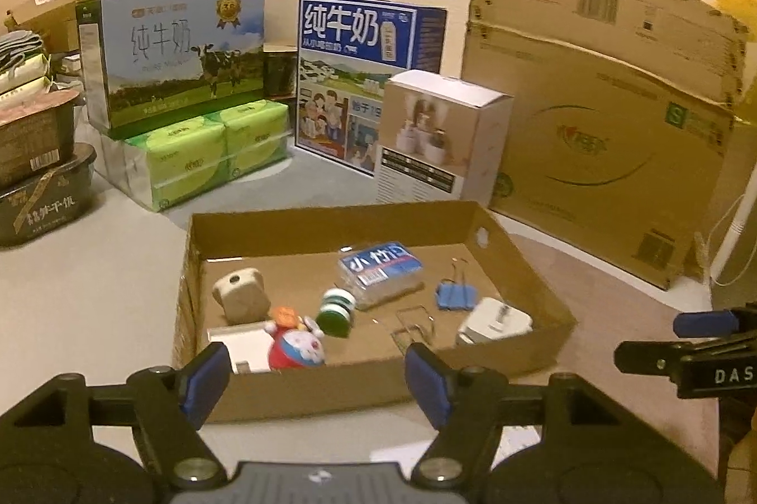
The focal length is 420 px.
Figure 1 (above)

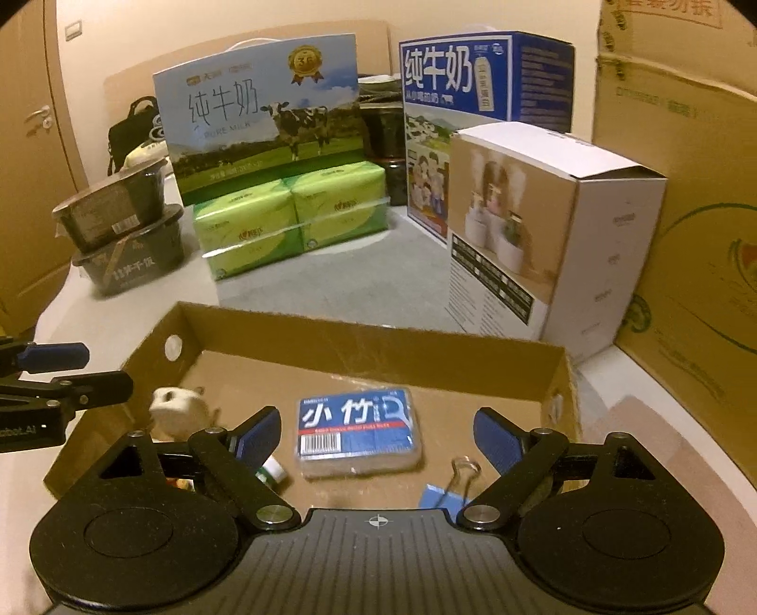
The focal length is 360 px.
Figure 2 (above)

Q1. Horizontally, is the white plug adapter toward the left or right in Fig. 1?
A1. Right

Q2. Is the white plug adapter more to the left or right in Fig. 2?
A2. Left

